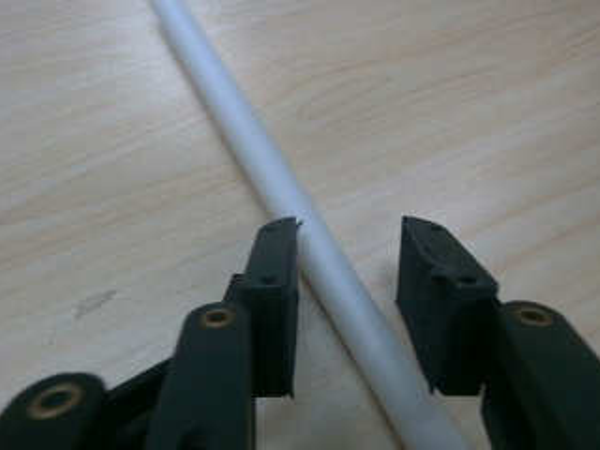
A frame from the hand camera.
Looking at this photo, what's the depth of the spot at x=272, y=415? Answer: 98 mm
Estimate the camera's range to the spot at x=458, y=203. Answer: 122 mm
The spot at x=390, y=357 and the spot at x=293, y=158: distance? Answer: 69 mm
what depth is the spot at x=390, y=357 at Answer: 89 mm
